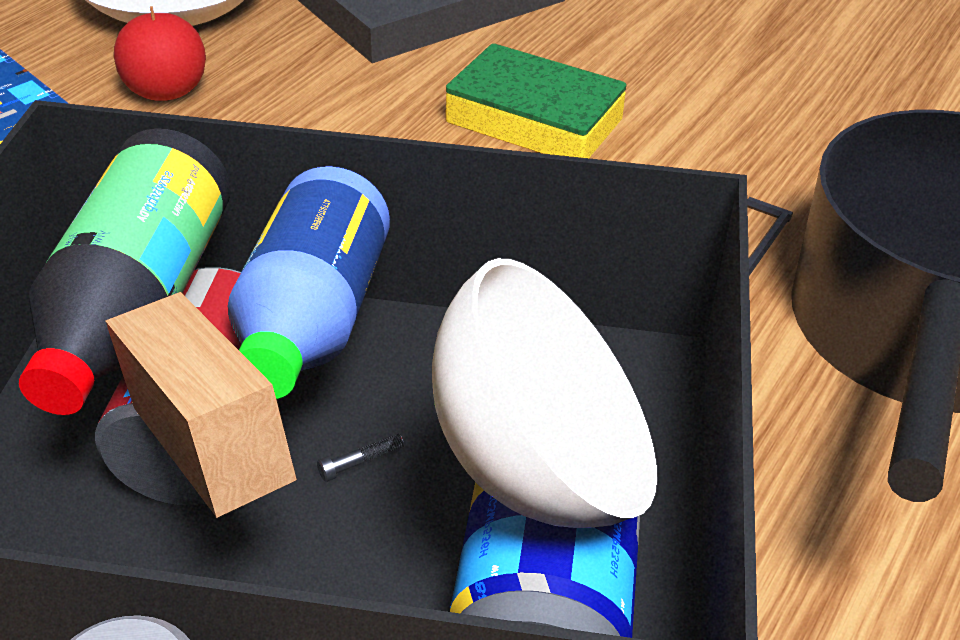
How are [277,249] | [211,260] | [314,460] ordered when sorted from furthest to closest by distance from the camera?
[211,260] → [314,460] → [277,249]

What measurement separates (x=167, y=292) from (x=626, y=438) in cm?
23.4

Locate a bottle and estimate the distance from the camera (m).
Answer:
[120, 259], 0.569 m

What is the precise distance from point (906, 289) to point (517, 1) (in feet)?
1.576

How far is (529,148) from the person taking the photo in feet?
2.827

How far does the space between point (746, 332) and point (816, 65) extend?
1.589ft

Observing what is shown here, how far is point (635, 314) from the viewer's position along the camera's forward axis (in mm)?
714

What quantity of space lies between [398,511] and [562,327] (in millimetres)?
142

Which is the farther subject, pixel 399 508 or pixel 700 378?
pixel 700 378

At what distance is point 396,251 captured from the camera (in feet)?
2.326

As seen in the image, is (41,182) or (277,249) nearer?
(277,249)

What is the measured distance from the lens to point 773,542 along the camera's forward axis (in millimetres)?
611

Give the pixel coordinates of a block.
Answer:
[203, 402]

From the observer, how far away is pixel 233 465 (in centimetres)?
48.2

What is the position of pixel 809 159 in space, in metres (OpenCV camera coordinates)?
(0.238, -0.116, 0.864)

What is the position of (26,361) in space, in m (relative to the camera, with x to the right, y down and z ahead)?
(-0.261, 0.024, 0.690)

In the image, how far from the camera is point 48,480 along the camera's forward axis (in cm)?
62.6

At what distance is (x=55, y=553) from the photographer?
0.592 m

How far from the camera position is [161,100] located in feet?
2.920
